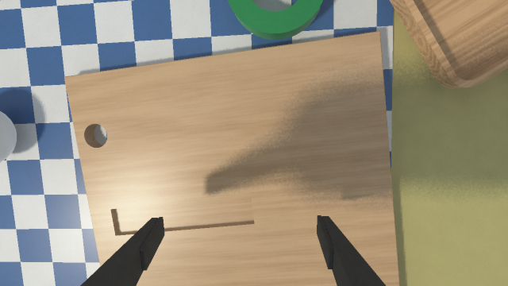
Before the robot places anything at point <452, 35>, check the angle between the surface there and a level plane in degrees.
about 0 deg
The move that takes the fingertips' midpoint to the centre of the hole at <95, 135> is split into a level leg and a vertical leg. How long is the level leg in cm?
about 10.3 cm
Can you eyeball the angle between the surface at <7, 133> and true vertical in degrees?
about 4 deg
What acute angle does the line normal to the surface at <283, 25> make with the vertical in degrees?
about 0 deg
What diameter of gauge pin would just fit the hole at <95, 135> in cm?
about 1.5 cm
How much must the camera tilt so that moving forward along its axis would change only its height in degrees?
about 9 deg
